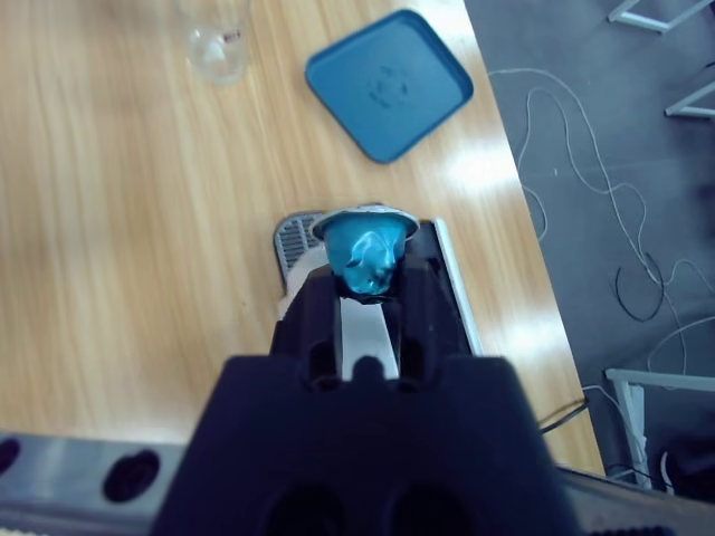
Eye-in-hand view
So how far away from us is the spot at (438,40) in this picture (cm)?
The camera is 50.3 cm from the spot at (438,40).
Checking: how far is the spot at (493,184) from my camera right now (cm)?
The camera is 51.2 cm from the spot at (493,184).
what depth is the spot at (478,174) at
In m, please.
The camera is 0.504 m from the spot at (478,174).
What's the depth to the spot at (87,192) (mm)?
Roughly 320 mm from the viewpoint.
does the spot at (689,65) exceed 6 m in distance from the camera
Nope
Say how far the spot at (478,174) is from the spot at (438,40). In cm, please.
Just about 21.4 cm.
